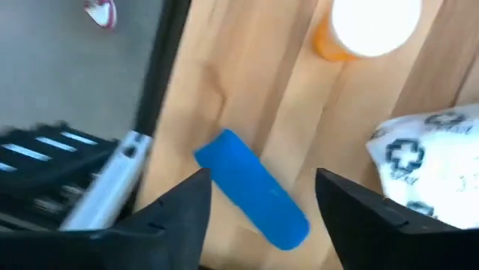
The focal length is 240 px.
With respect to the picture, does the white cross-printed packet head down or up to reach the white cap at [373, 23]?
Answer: up
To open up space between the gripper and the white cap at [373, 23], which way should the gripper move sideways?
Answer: left
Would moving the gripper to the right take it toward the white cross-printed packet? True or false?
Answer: true
